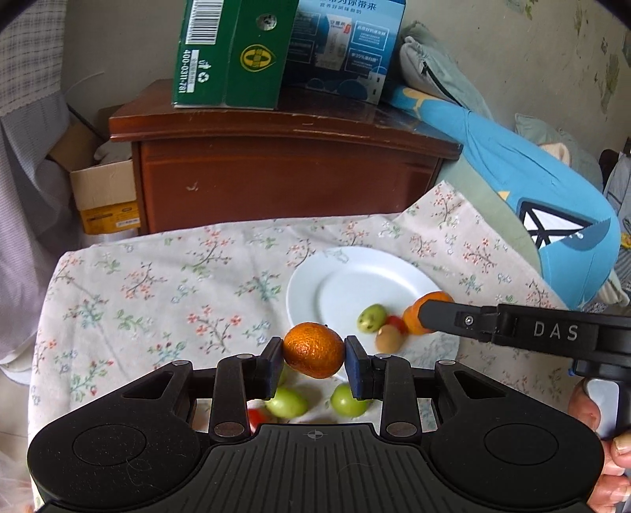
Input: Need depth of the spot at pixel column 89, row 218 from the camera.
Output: Approximately 0.399 m
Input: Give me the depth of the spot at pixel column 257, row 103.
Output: Approximately 0.271 m
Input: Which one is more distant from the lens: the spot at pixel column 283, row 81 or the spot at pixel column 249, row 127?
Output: The spot at pixel column 283, row 81
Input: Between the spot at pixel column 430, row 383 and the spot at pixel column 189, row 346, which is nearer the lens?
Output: The spot at pixel column 430, row 383
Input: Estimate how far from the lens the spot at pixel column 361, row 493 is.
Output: Approximately 0.042 m
